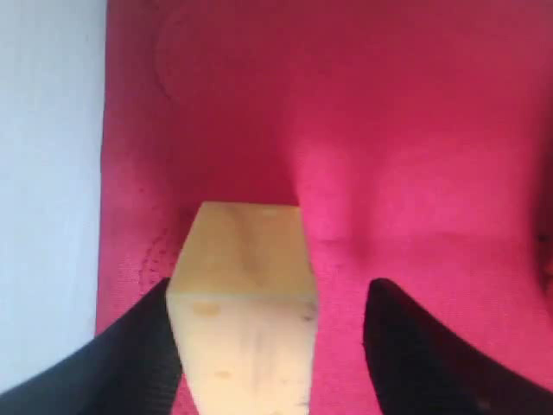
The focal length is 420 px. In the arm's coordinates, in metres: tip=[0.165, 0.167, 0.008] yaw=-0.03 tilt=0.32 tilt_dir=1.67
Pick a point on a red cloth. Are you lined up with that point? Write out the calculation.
Red cloth: pixel (392, 117)
Going straight down, the gripper lands at: (280, 309)
Gap right in the image ≈ 0.034 m
Gap up in the image ≈ 0.057 m
Image right, in the arm's axes = (cos(yaw), sin(yaw)) = (cos(-0.03), sin(-0.03)) = (1.000, -0.030)
Image up, in the arm's axes = (-sin(yaw), cos(yaw)) = (0.030, 1.000)
Move = gap right × image right + gap up × image up = 0.034 × (1.000, -0.030) + 0.057 × (0.030, 1.000) = (0.036, 0.056) m
Target = tip + move = (0.165, 0.167) + (0.036, 0.056) = (0.201, 0.223) m
Length of the move = √(0.036² + 0.056²) = 0.067 m
Lined up (within 0.02 m)? 0.067 ≥ 0.02, so no
